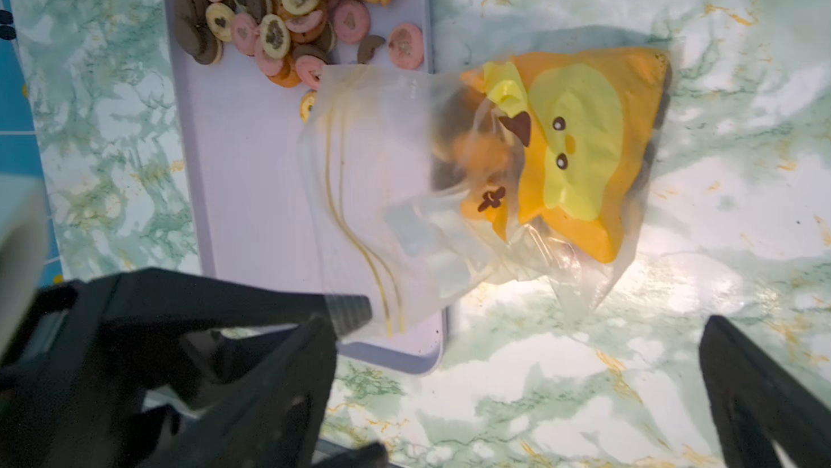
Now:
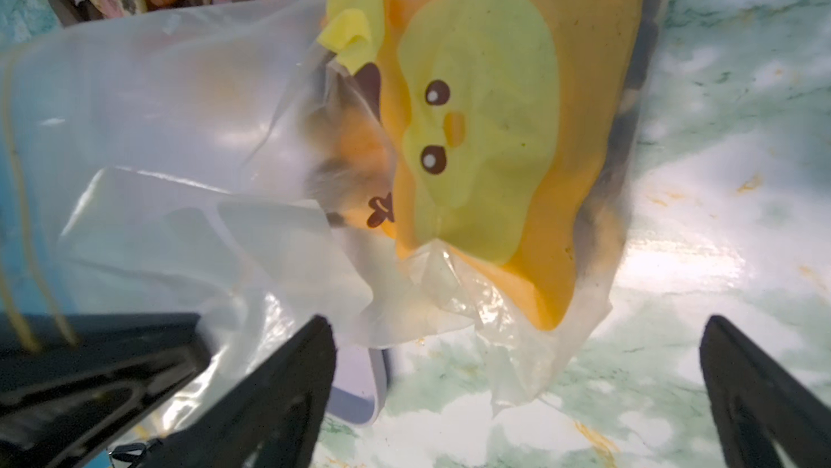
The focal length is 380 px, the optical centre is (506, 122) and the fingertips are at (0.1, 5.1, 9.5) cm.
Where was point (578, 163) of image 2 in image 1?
[628, 168]
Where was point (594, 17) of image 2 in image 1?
[639, 90]
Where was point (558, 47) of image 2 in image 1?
[622, 104]
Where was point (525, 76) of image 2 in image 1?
[605, 118]
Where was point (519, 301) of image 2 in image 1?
[593, 246]
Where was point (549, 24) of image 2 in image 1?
[617, 91]
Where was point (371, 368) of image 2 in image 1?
[440, 325]
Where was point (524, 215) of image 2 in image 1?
[602, 195]
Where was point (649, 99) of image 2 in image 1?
[661, 135]
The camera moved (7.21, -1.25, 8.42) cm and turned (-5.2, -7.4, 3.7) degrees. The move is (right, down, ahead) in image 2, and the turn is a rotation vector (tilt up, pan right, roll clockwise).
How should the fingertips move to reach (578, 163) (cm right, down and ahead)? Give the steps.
Same point in image 1: (628, 168)
Lens distortion: small
With the camera's turn undone = (628, 168) rotated by (5.2, 7.4, -3.7) degrees = (686, 125)
Shift in x = 686 - 578 = 108 px
Pixels from centre = 686 - 506 = 180 px
Depth = (focal length * move right - pixels from centre * move ahead) / shift = (380 * 7.21 - 180 * 8.42) / 108 = (2739.8 - 1515.6) / 108 = 1224.2 / 108 = 11.3 cm
Right of the camera = (x - centre x) * depth / focal length = (578 - 506) * 11.3 / 380 = 2.1 cm
Down from the camera = (y - centre y) * depth / focal length = (163 - 122) * 11.3 / 380 = 1.2 cm
From the fingertips = (right, down, depth) - fingertips = (2.1, 1.2, 11.3) - (0.1, 5.1, 9.5) = (2.0, -3.9, 1.8) cm
Between the fingers? no
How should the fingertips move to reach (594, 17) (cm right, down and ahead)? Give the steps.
Same point in image 1: (639, 90)
Lens distortion: small
With the camera's turn undone = (639, 90) rotated by (5.2, 7.4, -3.7) degrees = (696, 41)
Shift in x = 696 - 594 = 102 px
Pixels from centre = 696 - 506 = 190 px
Depth = (focal length * move right - pixels from centre * move ahead) / shift = (380 * 7.21 - 190 * 8.42) / 102 = (2739.8 - 1599.8) / 102 = 1140 / 102 = 11.2 cm
Right of the camera: about 2.6 cm
Down from the camera: about -2.9 cm
From the fingertips = (right, down, depth) - fingertips = (2.6, -2.9, 11.2) - (0.1, 5.1, 9.5) = (2.5, -8.0, 1.7) cm
Between the fingers? no
